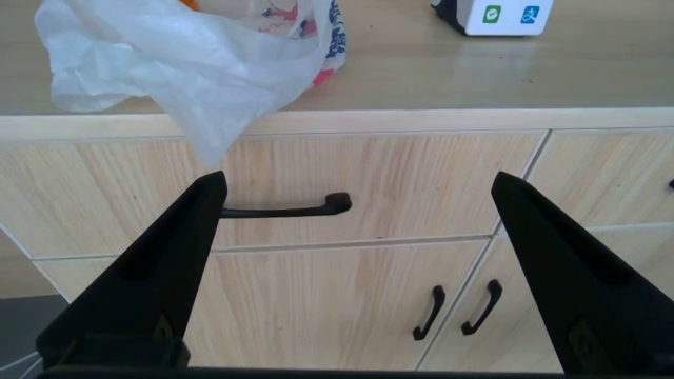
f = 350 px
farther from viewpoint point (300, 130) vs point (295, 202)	point (295, 202)
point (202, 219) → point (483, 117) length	21 cm
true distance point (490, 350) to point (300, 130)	55 cm
